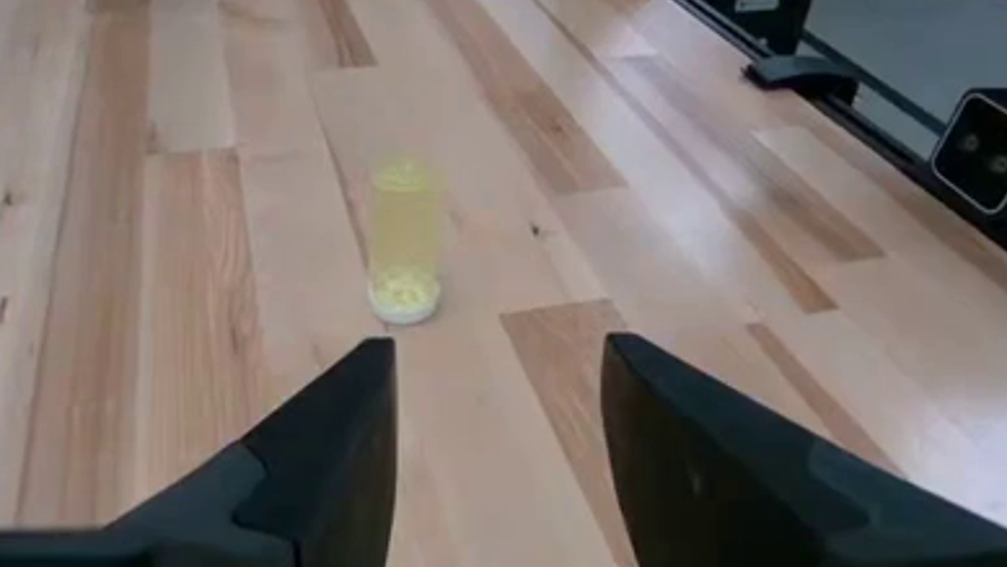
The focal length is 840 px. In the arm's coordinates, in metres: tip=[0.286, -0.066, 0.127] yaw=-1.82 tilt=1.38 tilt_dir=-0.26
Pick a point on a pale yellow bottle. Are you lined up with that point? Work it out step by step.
Pale yellow bottle: pixel (402, 182)
Where the gripper would land if lowered vertically: below the image
Error right in the image ~ -0.018 m
Error up in the image ~ 0.166 m
Image right, in the arm's axes = (cos(yaw), sin(yaw)) = (cos(-1.82), sin(-1.82)) = (-0.247, -0.969)
Image up, in the arm's axes = (-sin(yaw), cos(yaw)) = (0.969, -0.247)
Move = error right * image right + error up * image up = -0.018 * (-0.247, -0.969) + 0.166 * (0.969, -0.247) = (0.165, -0.024) m
Target = tip + move = (0.286, -0.066) + (0.165, -0.024) = (0.451, -0.090) m
Distance to move = sqrt(0.165**2 + (-0.024)**2) = 0.167 m
Lined up (within 0.02 m)? 0.167 >= 0.02, so no
